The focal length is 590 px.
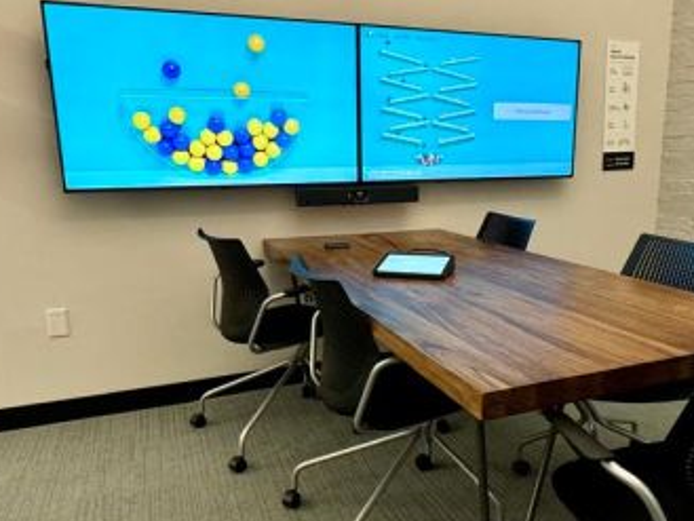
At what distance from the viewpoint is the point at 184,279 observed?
2.94 metres

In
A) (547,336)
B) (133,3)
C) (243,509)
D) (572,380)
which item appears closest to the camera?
(572,380)

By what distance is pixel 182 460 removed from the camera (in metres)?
2.49

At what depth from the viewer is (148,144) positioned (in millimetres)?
2691

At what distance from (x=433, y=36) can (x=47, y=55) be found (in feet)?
5.52

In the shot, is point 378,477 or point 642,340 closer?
point 642,340

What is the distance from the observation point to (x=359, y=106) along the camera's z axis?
2891 mm

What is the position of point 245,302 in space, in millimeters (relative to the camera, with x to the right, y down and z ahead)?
(-388, 167, 2493)

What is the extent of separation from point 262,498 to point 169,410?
3.16ft

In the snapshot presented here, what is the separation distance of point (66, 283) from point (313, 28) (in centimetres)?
158

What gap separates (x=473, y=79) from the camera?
9.89 feet

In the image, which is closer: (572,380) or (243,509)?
(572,380)

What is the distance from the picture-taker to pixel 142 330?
9.64 ft

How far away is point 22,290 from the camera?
2.78 meters

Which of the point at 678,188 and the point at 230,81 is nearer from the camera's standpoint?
the point at 230,81

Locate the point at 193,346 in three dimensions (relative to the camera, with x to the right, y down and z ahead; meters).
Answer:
(-0.71, 0.41, 3.01)

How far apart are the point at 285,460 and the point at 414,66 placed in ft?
6.31

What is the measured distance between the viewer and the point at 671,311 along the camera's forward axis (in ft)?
5.07

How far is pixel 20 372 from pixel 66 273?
470mm

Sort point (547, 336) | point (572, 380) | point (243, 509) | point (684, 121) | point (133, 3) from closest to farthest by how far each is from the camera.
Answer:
point (572, 380), point (547, 336), point (243, 509), point (133, 3), point (684, 121)

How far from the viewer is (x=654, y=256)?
2.07 m

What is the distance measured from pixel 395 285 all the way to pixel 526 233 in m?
1.01

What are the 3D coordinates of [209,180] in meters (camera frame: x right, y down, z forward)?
(-0.59, -0.36, 2.76)
